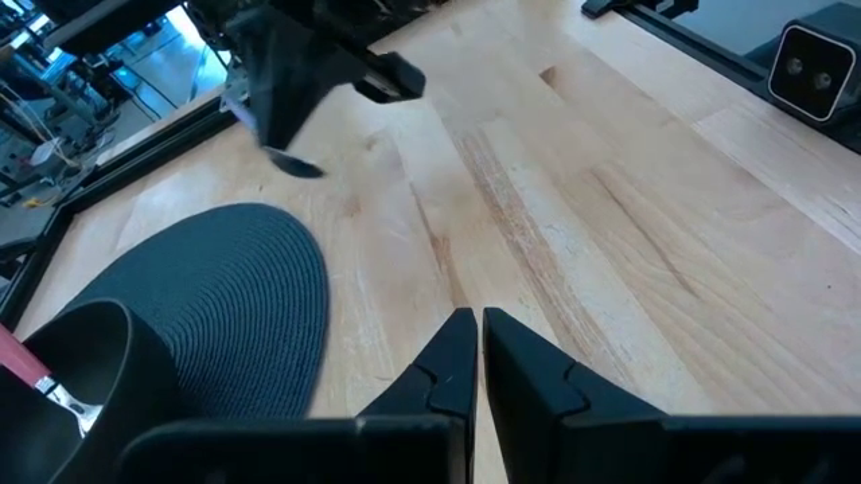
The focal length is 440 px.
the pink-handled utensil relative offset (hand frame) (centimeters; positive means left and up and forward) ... [28.6, -11.4, 14.9]
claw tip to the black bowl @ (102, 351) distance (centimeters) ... 31.4
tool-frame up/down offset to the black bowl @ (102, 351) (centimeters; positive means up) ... -11.7
